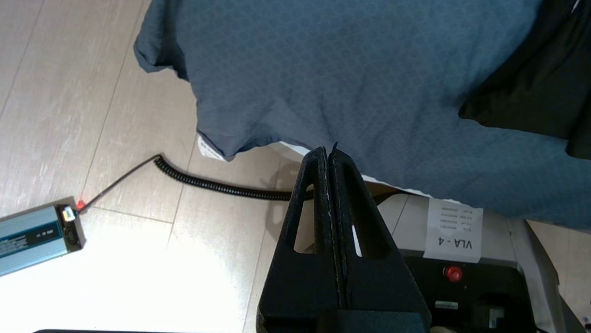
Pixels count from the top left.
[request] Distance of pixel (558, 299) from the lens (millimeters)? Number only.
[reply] 547
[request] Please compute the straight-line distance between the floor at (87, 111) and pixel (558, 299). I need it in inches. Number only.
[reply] 38.9
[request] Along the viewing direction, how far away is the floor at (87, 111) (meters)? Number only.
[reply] 0.666
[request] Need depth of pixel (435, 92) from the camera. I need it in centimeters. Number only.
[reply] 22.5
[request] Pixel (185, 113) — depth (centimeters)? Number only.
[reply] 70.4
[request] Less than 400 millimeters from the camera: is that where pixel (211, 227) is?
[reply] No.
